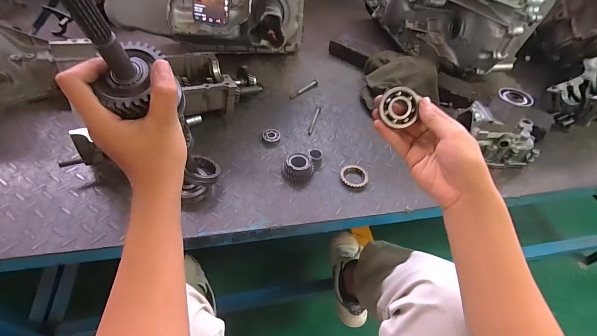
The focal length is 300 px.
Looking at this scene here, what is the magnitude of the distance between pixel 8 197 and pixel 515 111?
0.937 meters

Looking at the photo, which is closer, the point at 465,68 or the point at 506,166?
the point at 506,166

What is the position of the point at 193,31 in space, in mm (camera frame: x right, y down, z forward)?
(-218, -282, 612)

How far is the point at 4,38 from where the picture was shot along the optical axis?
1.962 ft

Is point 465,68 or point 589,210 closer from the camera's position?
point 465,68

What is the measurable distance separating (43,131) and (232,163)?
371 mm

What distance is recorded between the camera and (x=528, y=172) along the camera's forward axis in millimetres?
646

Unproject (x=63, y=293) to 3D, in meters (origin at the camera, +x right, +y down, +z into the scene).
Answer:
(-0.650, 0.348, 0.817)

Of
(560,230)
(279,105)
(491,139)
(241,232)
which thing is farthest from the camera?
(560,230)

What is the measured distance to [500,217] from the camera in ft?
1.061

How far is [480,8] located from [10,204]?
1040 mm

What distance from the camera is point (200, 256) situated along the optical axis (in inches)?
33.73

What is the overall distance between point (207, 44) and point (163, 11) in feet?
0.676

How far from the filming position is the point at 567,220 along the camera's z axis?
1.332 m

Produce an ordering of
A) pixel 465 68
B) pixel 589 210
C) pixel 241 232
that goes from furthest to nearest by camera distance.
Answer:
pixel 589 210 > pixel 465 68 > pixel 241 232

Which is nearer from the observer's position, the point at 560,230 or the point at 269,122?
the point at 269,122

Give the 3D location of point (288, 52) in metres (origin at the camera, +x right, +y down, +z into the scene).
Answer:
(-0.030, -0.342, 0.876)

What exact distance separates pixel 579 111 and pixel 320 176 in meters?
0.671

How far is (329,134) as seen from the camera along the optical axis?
67.6 centimetres

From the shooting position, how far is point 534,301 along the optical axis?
12.24 inches

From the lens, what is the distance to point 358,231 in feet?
4.230

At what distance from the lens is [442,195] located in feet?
1.154

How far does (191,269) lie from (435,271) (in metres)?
0.473
